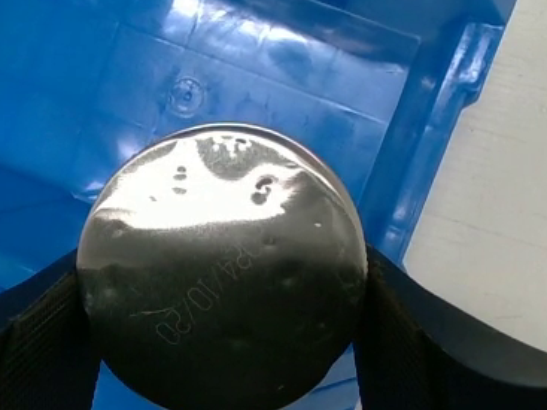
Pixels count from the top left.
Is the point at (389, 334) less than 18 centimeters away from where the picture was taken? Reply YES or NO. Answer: YES
